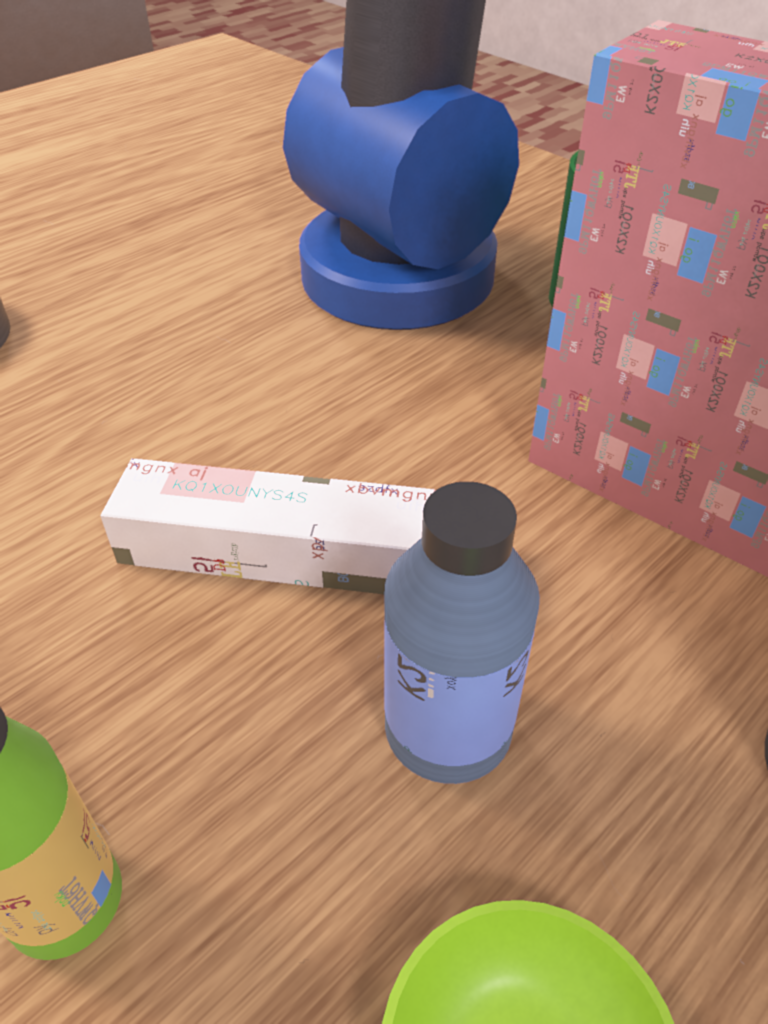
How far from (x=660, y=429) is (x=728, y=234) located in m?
0.10

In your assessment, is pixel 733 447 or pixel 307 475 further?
pixel 307 475

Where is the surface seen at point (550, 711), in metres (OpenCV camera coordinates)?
(0.072, 0.086, 0.362)

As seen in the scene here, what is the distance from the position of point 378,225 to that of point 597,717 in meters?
0.32

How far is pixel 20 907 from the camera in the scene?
0.26 meters

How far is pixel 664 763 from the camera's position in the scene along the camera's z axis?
345 mm

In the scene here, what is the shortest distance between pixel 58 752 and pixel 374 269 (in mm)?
359

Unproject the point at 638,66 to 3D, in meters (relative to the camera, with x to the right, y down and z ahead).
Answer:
(0.096, -0.168, 0.316)

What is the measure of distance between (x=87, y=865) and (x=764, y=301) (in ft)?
1.07

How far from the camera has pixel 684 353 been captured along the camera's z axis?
373 millimetres

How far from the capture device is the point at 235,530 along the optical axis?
1.278 feet

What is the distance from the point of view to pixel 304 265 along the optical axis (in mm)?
579

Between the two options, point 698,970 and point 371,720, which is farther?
point 371,720

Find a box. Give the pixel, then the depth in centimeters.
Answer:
[262, 524], 39.1 centimeters

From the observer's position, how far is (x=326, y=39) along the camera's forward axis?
3915 millimetres

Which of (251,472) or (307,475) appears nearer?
(251,472)

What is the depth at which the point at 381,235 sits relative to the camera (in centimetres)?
52.2

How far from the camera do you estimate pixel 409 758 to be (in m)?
0.34
